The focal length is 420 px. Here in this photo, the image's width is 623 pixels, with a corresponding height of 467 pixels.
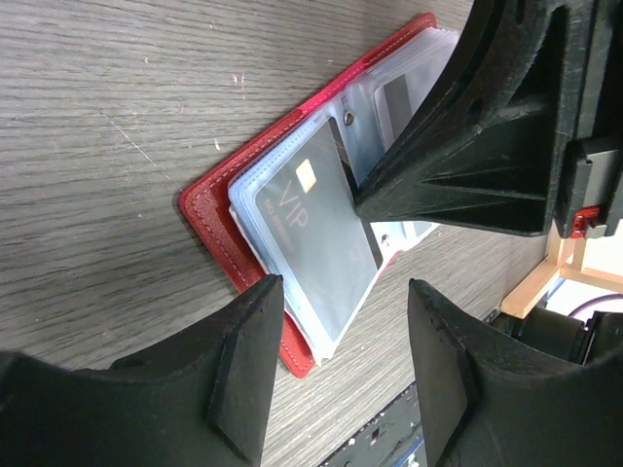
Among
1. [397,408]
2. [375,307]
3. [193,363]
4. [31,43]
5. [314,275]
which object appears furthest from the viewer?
[397,408]

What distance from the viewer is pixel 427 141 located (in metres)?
0.15

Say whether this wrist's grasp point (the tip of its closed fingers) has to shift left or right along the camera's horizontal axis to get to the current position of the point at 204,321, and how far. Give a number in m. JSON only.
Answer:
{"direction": "left", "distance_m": 0.037}

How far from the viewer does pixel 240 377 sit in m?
0.09

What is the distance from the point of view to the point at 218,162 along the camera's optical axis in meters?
0.14

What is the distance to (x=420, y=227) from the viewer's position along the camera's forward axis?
22.1 cm

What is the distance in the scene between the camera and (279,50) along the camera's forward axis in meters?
0.15

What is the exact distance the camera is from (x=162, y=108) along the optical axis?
12.6 cm

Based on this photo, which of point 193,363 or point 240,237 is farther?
point 240,237

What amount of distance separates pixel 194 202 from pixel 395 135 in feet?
0.32

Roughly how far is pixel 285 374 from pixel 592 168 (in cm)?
14.6

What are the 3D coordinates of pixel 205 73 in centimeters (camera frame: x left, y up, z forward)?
(3.2, 4.9, 13.2)

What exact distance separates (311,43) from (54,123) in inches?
3.64

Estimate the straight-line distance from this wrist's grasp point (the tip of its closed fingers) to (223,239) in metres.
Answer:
0.04

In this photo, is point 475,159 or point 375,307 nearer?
point 475,159

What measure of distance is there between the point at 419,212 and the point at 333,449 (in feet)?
0.48

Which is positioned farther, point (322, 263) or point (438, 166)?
point (322, 263)

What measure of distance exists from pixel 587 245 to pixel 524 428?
49.0 cm

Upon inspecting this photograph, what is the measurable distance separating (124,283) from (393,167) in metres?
0.10

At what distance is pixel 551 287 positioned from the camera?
1.597ft

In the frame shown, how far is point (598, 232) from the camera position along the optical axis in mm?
141

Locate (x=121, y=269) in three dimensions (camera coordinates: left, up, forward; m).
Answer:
(0.055, -0.011, 0.128)

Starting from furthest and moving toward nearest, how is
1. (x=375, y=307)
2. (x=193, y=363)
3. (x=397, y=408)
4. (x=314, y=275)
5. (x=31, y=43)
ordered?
(x=397, y=408), (x=375, y=307), (x=314, y=275), (x=31, y=43), (x=193, y=363)

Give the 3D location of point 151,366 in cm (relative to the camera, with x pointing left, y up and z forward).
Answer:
(2.7, -2.2, 7.3)

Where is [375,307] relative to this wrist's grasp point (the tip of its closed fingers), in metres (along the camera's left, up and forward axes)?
(-0.024, -0.023, 0.086)

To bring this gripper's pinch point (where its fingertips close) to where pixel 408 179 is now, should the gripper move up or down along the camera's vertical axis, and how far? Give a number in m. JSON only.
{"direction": "up", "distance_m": 0.040}

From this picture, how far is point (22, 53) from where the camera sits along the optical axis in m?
0.10
